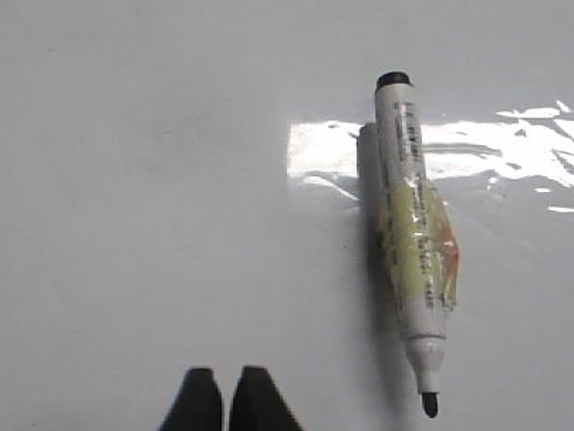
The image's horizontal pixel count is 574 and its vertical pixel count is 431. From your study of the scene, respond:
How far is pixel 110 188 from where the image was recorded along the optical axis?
0.276 metres

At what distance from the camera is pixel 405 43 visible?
31.4cm

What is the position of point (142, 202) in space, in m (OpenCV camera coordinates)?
(-0.058, -0.005, 0.276)

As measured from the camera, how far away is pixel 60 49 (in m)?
0.297

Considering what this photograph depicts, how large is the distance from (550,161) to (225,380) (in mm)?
230

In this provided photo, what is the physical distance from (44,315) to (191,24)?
140 millimetres

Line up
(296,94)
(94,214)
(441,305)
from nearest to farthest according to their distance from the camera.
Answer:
(441,305) < (94,214) < (296,94)

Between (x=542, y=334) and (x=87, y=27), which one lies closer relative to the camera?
(x=542, y=334)

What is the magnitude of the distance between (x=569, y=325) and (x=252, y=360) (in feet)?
0.393

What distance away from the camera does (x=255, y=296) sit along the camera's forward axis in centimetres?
26.7

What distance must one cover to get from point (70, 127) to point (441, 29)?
16.7cm

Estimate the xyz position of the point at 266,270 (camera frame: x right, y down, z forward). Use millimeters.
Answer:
(-8, 21, 271)

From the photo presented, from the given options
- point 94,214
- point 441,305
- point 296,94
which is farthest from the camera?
point 296,94

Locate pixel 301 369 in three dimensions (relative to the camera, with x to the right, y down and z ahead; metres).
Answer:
(0.005, 0.056, 0.259)

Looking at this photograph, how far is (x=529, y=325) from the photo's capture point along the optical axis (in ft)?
0.897

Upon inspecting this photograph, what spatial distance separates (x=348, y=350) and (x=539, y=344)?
71 mm

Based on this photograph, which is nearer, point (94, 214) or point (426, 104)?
point (94, 214)

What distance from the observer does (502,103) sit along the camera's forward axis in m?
0.307

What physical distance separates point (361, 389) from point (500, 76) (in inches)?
5.84

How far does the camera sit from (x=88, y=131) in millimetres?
284

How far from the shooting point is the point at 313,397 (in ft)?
0.838

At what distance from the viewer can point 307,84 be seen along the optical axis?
0.302 metres

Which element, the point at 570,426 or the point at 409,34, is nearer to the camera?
the point at 570,426
